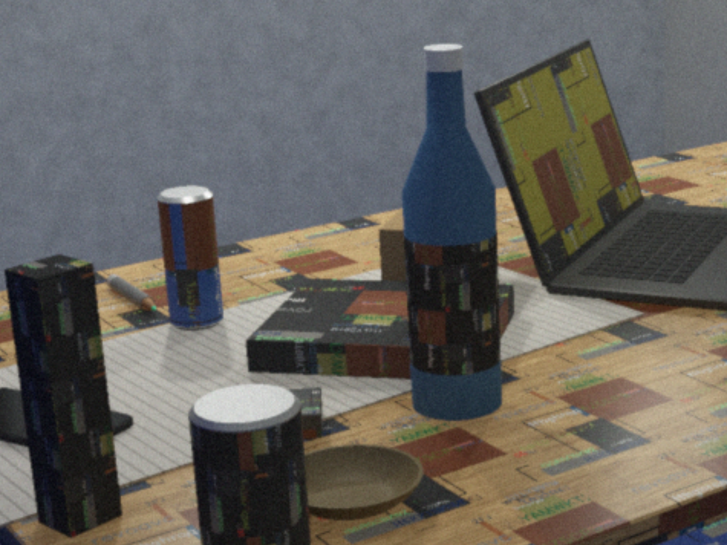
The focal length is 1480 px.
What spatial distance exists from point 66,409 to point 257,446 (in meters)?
0.16

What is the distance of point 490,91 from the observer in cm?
149.4

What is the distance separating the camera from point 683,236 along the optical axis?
163.1 centimetres

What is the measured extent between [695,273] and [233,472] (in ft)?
2.31

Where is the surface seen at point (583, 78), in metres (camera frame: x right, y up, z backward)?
(0.257, 0.226, -1.714)

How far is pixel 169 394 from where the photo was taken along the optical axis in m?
1.30

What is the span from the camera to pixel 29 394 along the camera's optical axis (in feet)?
3.43

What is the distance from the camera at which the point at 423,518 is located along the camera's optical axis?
1050 mm

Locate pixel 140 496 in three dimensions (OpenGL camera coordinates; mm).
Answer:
(-166, -167, -1114)

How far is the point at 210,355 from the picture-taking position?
4.559ft

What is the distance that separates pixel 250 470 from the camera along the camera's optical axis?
960 millimetres

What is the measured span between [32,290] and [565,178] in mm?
747

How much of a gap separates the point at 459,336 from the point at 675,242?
0.50m

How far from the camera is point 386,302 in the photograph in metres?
1.41

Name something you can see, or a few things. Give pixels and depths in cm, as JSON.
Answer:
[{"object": "marker", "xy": [130, 293], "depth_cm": 155.3}, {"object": "can", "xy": [250, 479], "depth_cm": 96.2}, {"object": "laptop", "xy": [608, 212], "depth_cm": 168.0}]
